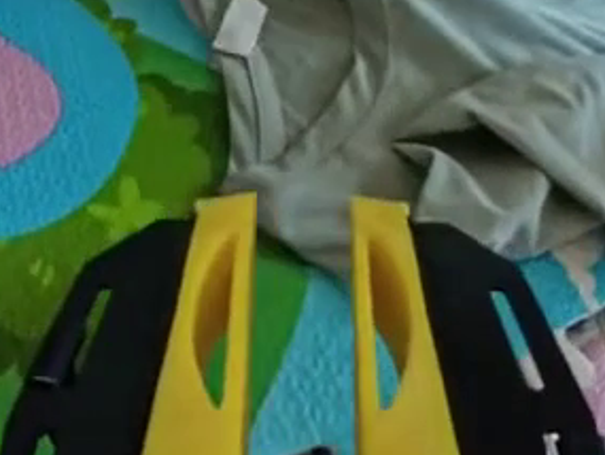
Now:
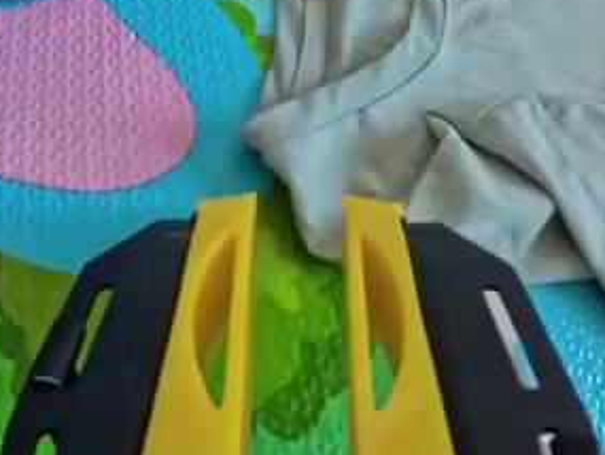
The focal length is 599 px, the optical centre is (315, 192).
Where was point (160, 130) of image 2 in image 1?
[31, 113]
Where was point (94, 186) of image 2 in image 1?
out of view
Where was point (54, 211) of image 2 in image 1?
out of view
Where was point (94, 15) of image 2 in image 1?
out of view
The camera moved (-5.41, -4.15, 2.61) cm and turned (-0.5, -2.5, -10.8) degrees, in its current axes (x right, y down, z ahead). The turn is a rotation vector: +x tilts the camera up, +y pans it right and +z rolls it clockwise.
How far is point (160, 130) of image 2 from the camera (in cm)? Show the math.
In image 1: (31, 113)
Lens distortion: too large to triangulate
Estimated depth: about 27.3 cm
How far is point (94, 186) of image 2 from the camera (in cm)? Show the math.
In image 1: out of view, so can't triangulate
Estimated depth: about 25.1 cm
